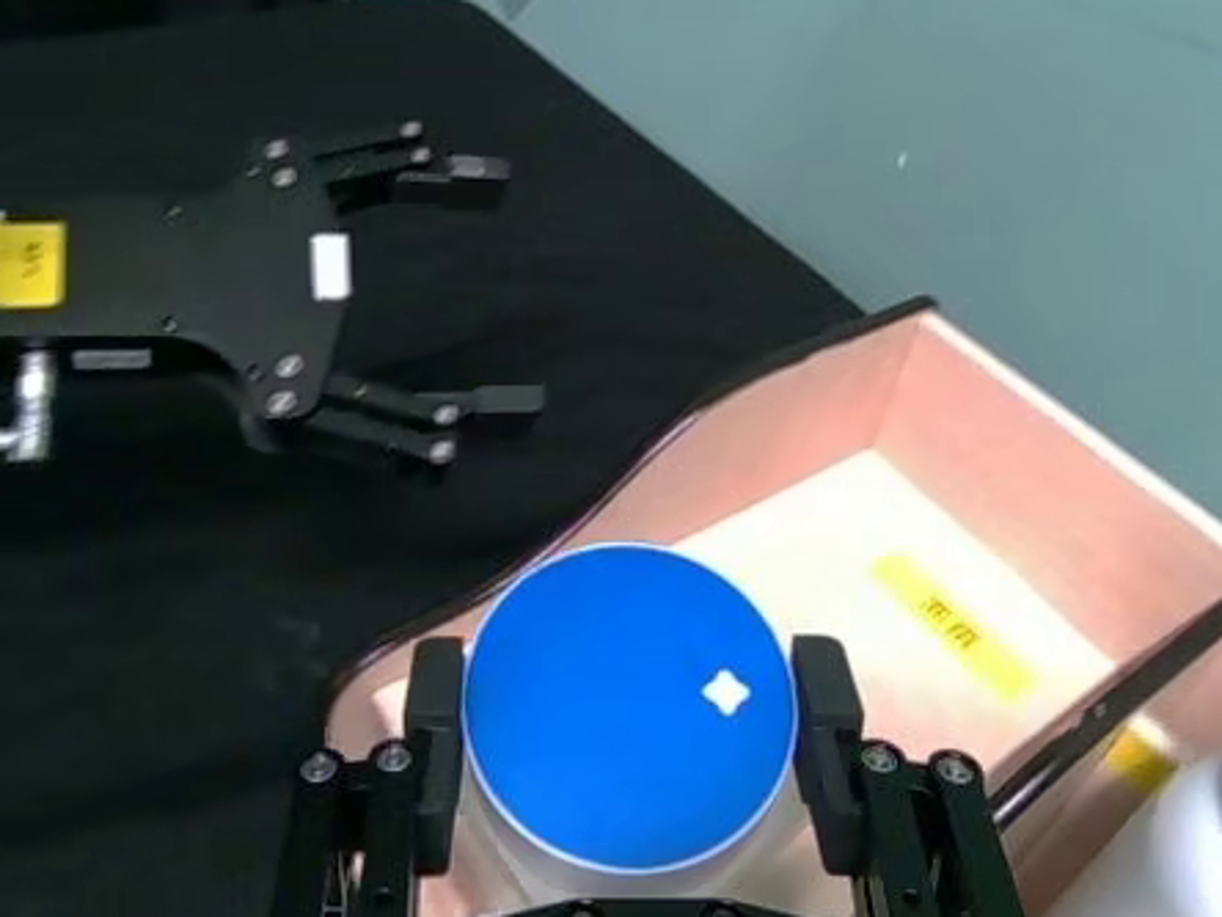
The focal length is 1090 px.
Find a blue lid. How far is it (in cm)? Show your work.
Location: (626, 687)
Endpoints: (463, 709), (794, 709)
Span in pixels = 794 − 463 = 331 px
Actual span ≈ 4.6 cm
Depth = focal length × actual span / span in pixels = 1090 × 4.6 / 331 = 15.1 cm
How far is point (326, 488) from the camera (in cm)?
41.0
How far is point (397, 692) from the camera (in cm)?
25.4
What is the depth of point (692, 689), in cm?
15.2
